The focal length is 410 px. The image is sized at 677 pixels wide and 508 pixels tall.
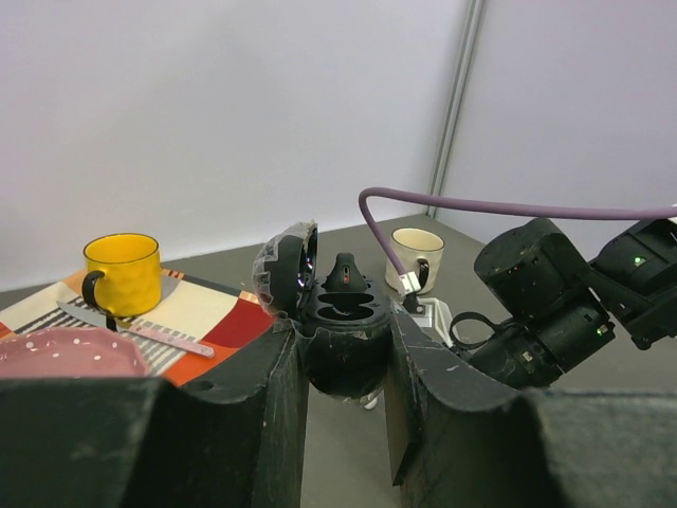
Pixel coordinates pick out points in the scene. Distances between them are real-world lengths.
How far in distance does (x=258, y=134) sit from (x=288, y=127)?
61mm

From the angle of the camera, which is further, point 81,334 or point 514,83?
point 514,83

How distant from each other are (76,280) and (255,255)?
0.280m

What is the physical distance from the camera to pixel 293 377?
0.265 feet

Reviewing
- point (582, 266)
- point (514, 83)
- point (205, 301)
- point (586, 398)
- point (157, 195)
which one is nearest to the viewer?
point (586, 398)

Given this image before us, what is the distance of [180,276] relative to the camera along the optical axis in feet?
2.053

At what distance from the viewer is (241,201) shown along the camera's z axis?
2.527 ft

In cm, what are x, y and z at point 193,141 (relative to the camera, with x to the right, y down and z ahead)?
(-24.6, -18.5, 67.1)

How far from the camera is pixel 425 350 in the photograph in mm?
92

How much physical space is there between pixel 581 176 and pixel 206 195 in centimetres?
70.9

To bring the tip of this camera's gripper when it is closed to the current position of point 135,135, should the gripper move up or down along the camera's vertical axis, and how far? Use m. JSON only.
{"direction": "up", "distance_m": 0.198}

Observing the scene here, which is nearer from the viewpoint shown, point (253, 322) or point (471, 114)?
point (253, 322)

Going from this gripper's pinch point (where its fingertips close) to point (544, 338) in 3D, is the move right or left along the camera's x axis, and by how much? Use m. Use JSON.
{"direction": "right", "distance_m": 0.159}

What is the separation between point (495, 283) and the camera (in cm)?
31.8

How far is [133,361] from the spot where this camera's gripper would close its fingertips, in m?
0.400

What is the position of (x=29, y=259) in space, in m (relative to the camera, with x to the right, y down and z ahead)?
(-0.462, 0.007, 0.599)

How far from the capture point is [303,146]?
801 mm

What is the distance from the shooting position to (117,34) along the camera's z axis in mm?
552

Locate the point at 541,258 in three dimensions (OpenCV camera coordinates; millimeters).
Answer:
(147, 3, 306)

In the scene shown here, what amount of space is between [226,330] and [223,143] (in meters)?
0.337

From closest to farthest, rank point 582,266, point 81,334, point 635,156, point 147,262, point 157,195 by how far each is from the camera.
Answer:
point 582,266 < point 81,334 < point 147,262 < point 157,195 < point 635,156

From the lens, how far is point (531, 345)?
33.3 centimetres

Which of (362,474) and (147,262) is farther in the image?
(147,262)

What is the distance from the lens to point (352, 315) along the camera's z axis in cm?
12.0

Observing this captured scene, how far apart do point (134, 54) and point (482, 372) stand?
0.603 m

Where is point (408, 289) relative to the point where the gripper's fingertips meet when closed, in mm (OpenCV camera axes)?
(59, 13, 233)

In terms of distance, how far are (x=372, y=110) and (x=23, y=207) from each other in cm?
63.4
